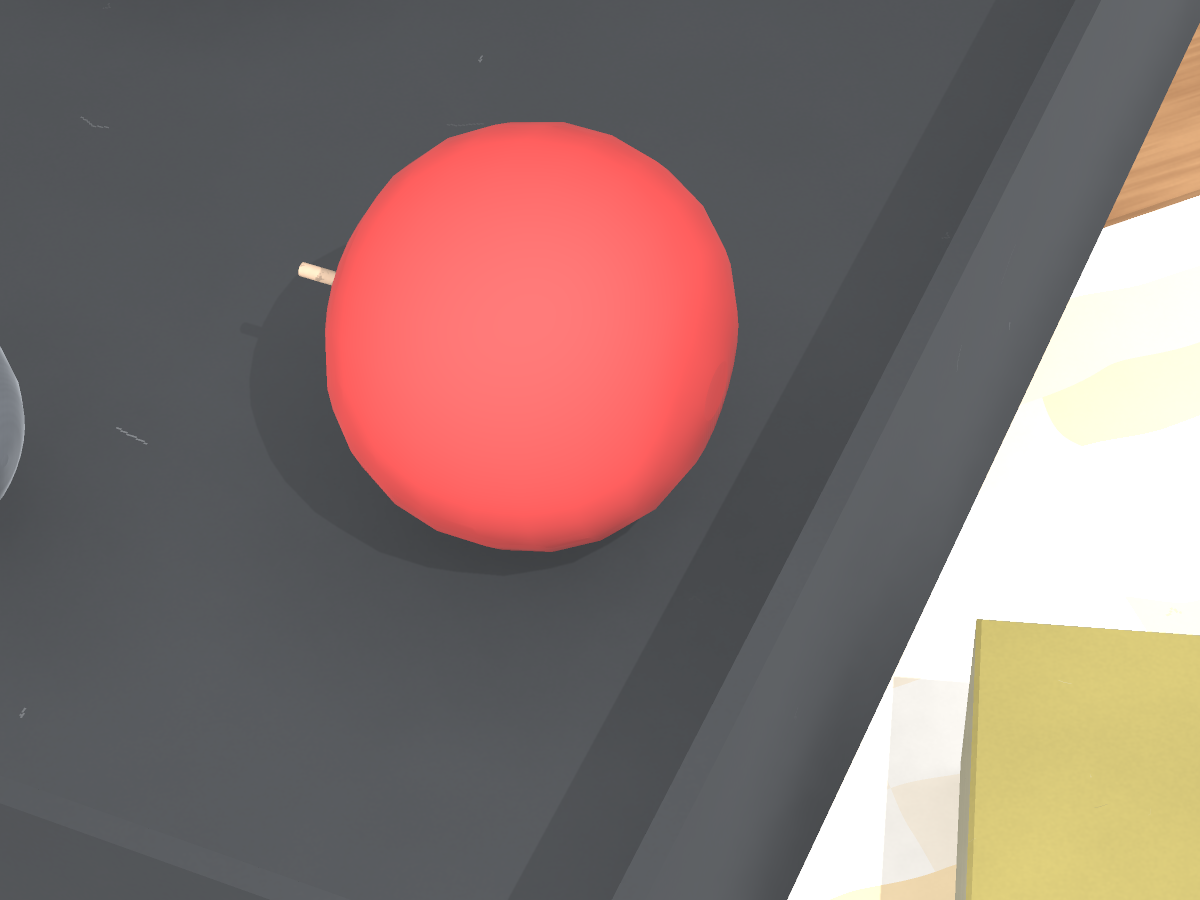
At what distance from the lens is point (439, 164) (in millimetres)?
520

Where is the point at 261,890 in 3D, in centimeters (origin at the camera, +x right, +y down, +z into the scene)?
(-4.4, 5.7, 41.7)

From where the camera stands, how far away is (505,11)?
0.653m

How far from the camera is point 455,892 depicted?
504 mm

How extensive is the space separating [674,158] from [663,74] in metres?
0.025

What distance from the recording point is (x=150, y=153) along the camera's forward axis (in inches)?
24.60

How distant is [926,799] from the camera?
521mm

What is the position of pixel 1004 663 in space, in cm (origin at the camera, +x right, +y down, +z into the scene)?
(6.2, 3.3, 49.1)

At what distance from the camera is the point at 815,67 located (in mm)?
640

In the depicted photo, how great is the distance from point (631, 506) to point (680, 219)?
0.048 metres

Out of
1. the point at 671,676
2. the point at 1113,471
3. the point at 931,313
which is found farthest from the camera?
the point at 1113,471

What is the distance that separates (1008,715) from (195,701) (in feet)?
0.451

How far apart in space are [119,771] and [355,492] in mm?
71

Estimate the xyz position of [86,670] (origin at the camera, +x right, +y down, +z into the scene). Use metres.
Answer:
(-0.086, 0.037, 0.536)

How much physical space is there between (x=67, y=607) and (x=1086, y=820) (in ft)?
0.594

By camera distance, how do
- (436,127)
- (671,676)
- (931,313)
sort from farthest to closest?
(436,127) > (671,676) > (931,313)

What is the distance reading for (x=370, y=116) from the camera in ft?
2.072

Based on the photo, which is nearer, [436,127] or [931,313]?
[931,313]

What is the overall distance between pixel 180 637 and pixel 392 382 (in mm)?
64

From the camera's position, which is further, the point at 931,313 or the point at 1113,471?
the point at 1113,471

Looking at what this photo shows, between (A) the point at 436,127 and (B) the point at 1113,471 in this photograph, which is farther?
(A) the point at 436,127

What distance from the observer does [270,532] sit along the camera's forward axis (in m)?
0.556

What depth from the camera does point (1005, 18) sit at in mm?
649
